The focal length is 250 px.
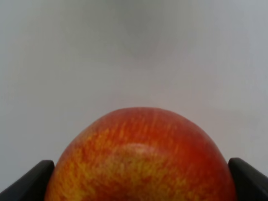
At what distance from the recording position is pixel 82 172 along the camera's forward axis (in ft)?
0.281

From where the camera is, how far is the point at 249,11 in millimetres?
133

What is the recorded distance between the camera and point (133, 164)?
0.274ft

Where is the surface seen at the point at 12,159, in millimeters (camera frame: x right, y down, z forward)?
(-77, 37, 163)

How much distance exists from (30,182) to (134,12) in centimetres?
9.8

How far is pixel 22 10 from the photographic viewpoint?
0.475 feet

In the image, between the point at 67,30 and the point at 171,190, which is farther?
the point at 67,30

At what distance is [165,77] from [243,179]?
0.066 m

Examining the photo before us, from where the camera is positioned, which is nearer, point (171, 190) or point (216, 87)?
point (171, 190)

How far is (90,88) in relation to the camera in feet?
0.489

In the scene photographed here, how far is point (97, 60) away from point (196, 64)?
0.056 metres

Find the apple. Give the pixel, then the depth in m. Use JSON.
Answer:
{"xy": [140, 159], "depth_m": 0.084}

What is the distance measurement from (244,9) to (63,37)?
0.326 ft

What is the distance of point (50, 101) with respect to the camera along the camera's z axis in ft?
0.502

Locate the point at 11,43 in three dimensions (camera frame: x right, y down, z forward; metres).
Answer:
(-0.071, -0.034, 0.149)

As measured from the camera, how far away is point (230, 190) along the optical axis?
0.309 feet

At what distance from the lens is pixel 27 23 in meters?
0.146
